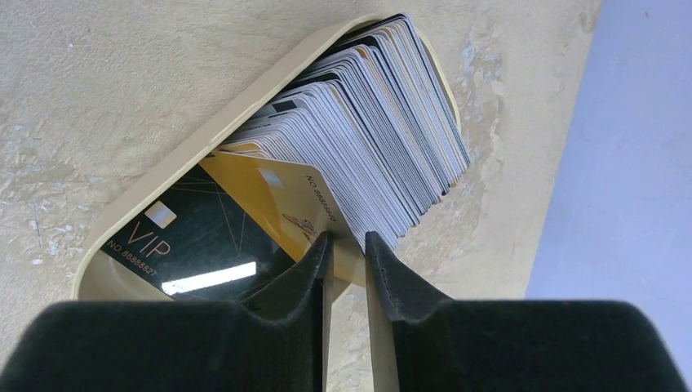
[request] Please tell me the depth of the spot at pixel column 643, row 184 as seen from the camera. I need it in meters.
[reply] 0.310 meters
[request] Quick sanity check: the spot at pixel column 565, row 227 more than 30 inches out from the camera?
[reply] No
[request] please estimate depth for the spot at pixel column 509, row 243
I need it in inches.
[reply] 13.2 inches
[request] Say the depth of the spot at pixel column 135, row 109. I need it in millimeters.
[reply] 149 millimeters
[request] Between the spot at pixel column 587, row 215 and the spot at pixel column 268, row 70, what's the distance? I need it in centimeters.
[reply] 33.7 centimeters
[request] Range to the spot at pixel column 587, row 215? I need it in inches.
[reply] 13.8 inches
